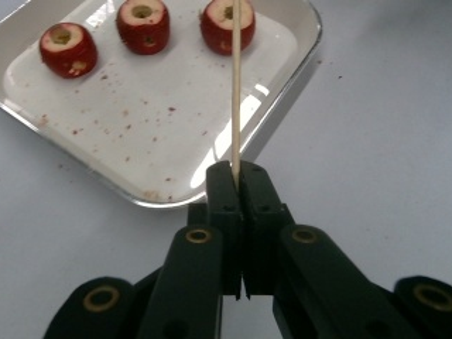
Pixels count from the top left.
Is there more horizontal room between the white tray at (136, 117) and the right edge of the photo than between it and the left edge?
yes
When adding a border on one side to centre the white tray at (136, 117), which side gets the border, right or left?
left
